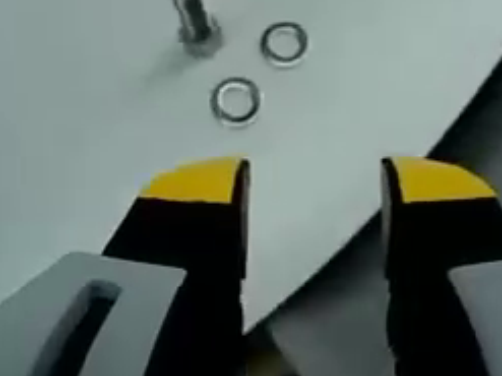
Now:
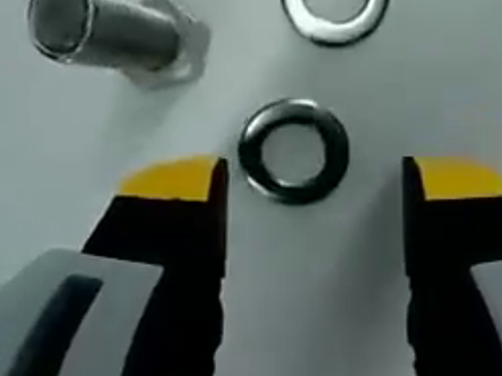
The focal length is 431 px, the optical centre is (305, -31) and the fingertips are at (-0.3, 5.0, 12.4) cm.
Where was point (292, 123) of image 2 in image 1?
[242, 83]
